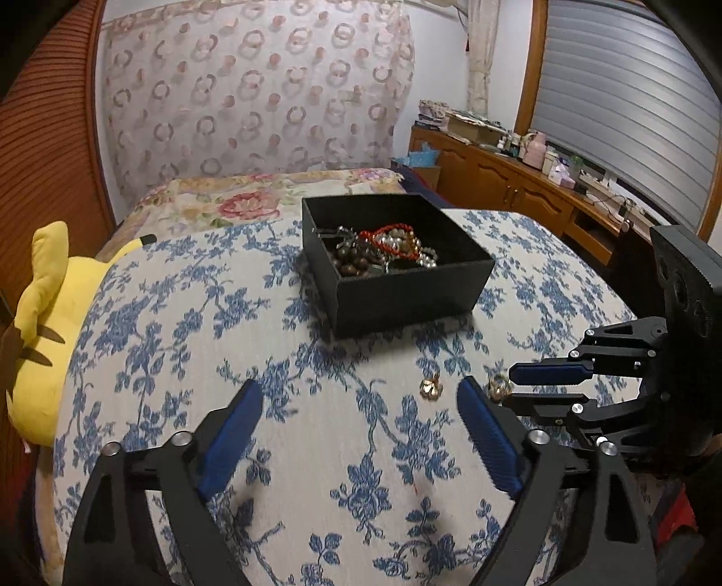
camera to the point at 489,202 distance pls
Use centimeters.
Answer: That's 149.0 centimeters.
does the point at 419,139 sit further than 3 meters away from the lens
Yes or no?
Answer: no
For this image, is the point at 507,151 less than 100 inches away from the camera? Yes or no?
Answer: yes
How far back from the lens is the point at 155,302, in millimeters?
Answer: Around 205 millimeters.
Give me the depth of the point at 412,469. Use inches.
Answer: Roughly 5.4 inches from the viewpoint.
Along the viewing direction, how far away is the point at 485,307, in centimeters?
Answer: Close to 24.5 centimeters.
